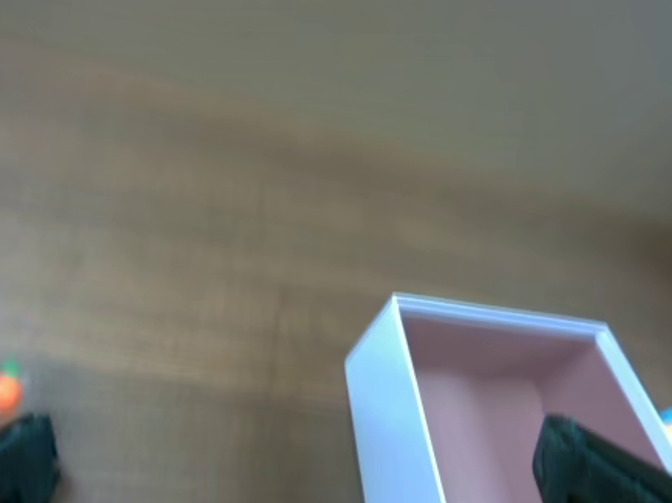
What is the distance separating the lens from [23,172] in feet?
1.375

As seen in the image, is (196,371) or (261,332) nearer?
(196,371)

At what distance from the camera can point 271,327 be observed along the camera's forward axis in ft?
1.322

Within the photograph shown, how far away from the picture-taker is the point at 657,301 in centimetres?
64.0

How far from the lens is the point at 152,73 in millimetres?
578

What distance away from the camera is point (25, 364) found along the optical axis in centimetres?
31.1

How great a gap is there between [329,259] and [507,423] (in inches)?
8.23

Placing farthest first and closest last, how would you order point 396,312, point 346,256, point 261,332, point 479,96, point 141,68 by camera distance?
point 479,96, point 141,68, point 346,256, point 261,332, point 396,312

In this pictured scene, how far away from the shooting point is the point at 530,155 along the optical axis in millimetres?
695

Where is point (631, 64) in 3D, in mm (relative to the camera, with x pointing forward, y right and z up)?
(608, 341, 218)

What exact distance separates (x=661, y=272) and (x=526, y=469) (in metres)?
0.435

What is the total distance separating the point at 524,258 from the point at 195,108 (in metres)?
0.420

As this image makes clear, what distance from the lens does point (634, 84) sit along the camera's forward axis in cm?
62.7

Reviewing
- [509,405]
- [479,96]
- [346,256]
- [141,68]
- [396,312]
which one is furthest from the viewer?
[479,96]

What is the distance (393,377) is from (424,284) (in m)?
0.188

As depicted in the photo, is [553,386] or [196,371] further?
[553,386]

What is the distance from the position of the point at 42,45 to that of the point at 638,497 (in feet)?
2.161

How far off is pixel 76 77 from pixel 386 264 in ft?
1.298

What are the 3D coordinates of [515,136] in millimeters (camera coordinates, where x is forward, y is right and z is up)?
(673, 232, 149)

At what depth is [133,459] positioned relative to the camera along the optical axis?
29.8 centimetres

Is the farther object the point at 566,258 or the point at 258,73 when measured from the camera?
the point at 566,258

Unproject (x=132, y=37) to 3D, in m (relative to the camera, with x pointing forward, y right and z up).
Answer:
(0.545, -0.227, 0.238)

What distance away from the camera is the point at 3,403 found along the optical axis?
24.8 centimetres
